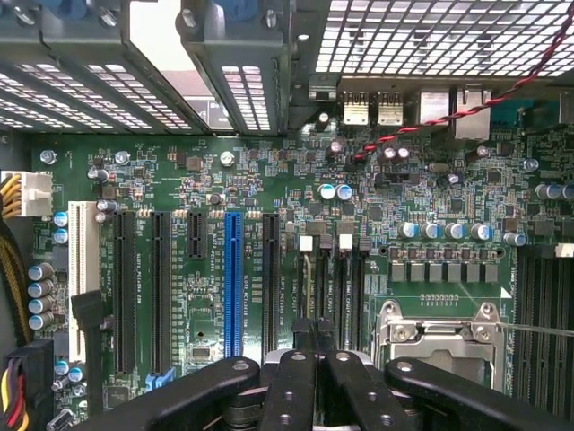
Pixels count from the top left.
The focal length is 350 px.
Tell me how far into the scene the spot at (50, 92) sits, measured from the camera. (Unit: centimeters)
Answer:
12.6
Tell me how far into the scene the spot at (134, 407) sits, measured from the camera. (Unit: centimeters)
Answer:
7.8
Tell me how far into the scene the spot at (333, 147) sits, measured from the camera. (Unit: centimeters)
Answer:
18.6
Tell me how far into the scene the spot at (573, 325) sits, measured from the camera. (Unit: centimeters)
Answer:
20.0
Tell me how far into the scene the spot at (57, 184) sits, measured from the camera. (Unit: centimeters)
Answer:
19.7
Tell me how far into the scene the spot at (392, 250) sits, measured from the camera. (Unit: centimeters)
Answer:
19.8
